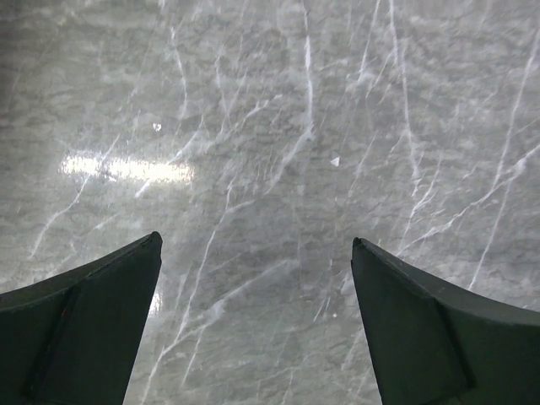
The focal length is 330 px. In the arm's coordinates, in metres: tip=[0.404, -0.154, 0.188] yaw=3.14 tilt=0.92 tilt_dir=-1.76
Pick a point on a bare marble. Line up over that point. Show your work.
Bare marble: pixel (265, 132)
Where the gripper would land: (221, 225)
Offset right in the picture ≈ 0.041 m
Offset up in the picture ≈ 0.090 m
Picture right, in the arm's axes = (cos(yaw), sin(yaw)) = (cos(3.14), sin(3.14)) = (-1.000, 0.002)
Picture up, in the arm's axes = (-sin(yaw), cos(yaw)) = (-0.002, -1.000)
Move = offset right × picture right + offset up × picture up = 0.041 × (-1.000, 0.002) + 0.090 × (-0.002, -1.000) = (-0.041, -0.090) m
Goal = tip + move = (0.404, -0.154) + (-0.041, -0.090) = (0.363, -0.244) m
Distance to move = √((-0.041)² + (-0.090)²) = 0.099 m
Lined up before moving (within 0.02 m)? 0.099 ≥ 0.02, so no
